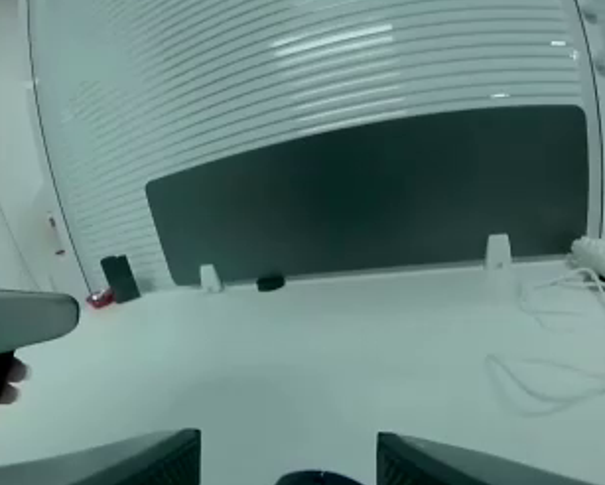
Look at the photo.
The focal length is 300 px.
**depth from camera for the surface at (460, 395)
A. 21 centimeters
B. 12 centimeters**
A

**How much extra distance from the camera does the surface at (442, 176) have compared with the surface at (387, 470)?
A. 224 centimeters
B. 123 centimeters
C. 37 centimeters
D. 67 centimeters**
C

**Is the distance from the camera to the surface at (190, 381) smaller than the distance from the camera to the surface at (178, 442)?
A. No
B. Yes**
A

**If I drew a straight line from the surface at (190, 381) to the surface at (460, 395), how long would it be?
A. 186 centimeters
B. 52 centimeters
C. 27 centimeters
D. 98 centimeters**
C

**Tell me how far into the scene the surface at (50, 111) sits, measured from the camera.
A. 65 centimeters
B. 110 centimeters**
A

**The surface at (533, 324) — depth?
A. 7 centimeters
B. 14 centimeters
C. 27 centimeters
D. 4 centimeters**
C

